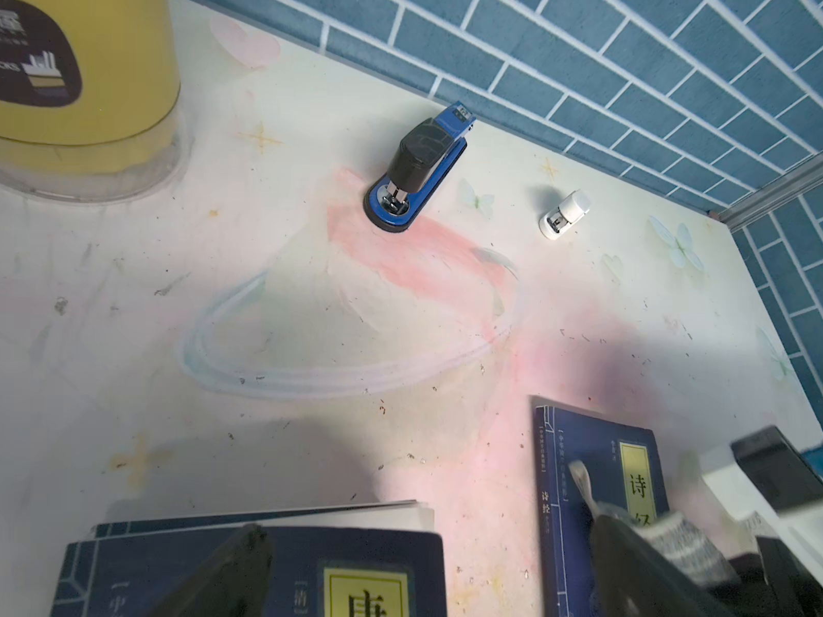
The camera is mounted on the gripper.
How much lateral travel brings the tool tip in line with the book at pixel (614, 448)? Use a full sentence.
The off-center distance of the book at pixel (614, 448) from the gripper centerline is 5.9 in right.
How far are you from the blue stapler at pixel (429, 150)? Measure from the fingertips. Use a full sentence.
The distance separating the blue stapler at pixel (429, 150) from the fingertips is 8.9 in.
what depth is the book at pixel (614, 448) at
Use a full sentence.
The book at pixel (614, 448) lies at roughly 11.0 in from the camera.
